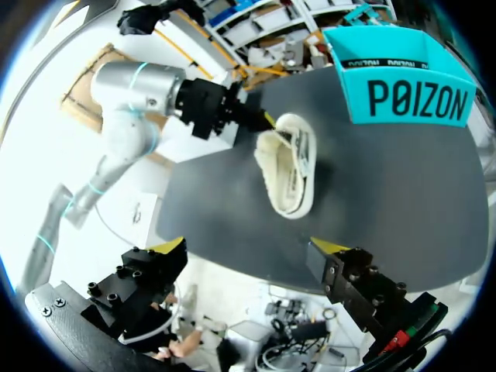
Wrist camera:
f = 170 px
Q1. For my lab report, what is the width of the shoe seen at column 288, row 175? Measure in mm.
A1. 117 mm

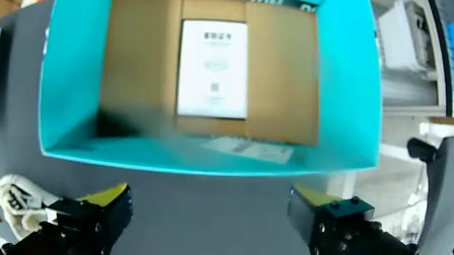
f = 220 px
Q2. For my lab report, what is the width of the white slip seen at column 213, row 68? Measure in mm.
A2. 112 mm

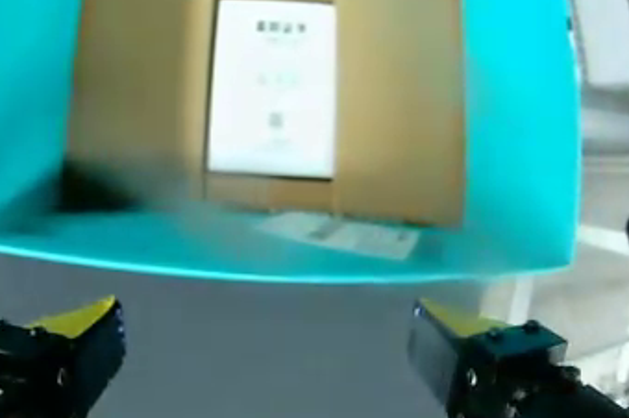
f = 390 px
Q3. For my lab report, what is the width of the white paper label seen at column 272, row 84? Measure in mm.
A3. 112 mm

